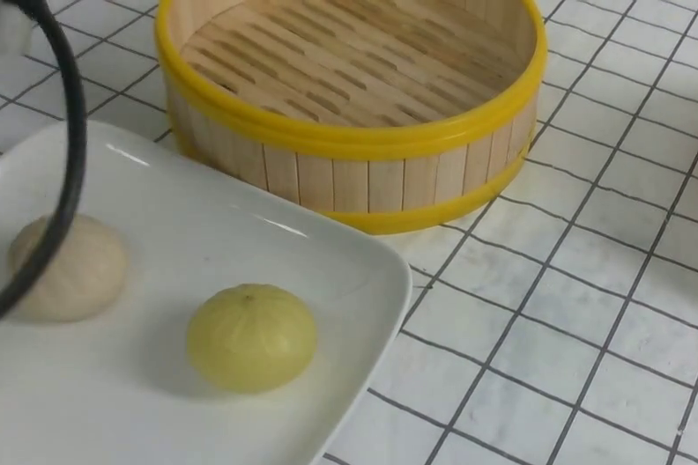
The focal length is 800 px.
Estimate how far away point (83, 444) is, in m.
0.340
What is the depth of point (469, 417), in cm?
37.6
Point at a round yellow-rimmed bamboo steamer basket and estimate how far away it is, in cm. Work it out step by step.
Pixel: (352, 102)
Edges: (170, 116), (535, 116)
Size in pixels = 535 - 170 = 365 px
Actual size ~ 20.5 cm
Depth = focal length * actual size / size in pixels = 800 * 20.5 / 365 = 44.9 cm
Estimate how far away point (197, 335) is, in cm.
34.3
